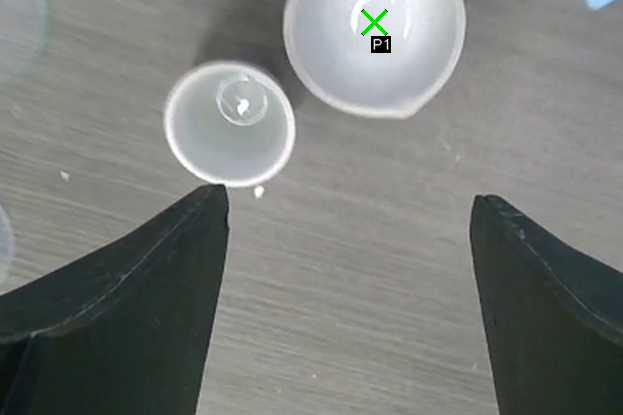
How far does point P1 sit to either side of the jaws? Right 8 millimetres
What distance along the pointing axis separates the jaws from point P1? 102 millimetres
